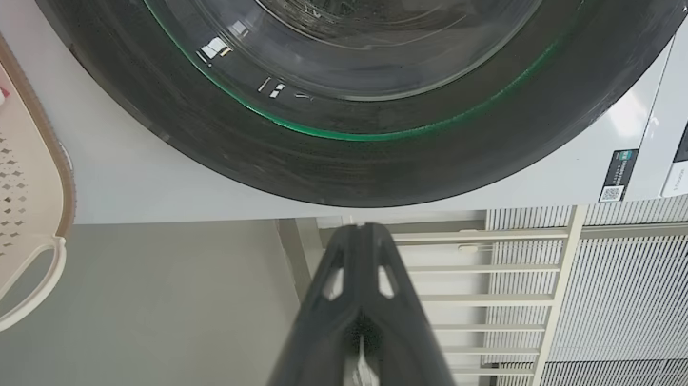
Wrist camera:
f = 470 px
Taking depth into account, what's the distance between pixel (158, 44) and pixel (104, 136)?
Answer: ~13.5 centimeters
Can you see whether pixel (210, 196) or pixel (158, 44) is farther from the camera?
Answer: pixel (210, 196)
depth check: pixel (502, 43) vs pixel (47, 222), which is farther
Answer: pixel (47, 222)
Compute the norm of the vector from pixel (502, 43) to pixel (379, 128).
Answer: ~13.8 centimeters
